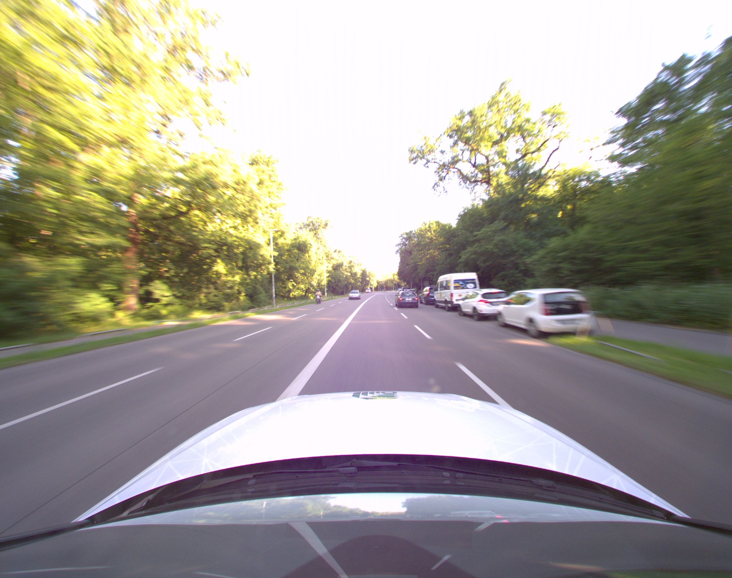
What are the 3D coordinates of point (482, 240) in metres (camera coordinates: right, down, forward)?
(9.08, -3.82, 22.41)

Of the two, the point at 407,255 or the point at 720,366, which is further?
the point at 407,255

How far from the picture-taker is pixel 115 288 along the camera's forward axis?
13.8 m

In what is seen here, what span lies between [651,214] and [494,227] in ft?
29.7

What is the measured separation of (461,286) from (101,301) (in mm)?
19516

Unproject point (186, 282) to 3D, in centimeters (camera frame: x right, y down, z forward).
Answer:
(-1448, -36, 2152)

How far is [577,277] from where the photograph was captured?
44.3 ft

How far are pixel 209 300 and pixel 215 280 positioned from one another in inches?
74.8

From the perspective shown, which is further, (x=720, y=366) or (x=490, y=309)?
(x=490, y=309)

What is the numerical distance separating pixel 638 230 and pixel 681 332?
17.9 feet

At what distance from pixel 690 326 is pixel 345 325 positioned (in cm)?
1117

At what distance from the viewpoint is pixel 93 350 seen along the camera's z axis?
7.14 meters

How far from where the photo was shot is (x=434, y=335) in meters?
8.70

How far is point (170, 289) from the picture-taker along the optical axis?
810 inches

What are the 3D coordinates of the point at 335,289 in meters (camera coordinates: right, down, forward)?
(-10.06, 0.74, 76.29)

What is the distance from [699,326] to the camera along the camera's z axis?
8.07 metres

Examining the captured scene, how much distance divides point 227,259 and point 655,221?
75.6ft

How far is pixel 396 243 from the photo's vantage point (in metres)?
74.9

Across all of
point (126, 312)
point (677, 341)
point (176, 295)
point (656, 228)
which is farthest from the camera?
point (176, 295)

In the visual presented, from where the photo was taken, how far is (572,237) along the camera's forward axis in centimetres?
1404

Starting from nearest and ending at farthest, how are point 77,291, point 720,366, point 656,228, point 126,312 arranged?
1. point 720,366
2. point 656,228
3. point 77,291
4. point 126,312

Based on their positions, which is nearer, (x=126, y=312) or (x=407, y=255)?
(x=126, y=312)

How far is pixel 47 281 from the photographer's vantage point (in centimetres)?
992
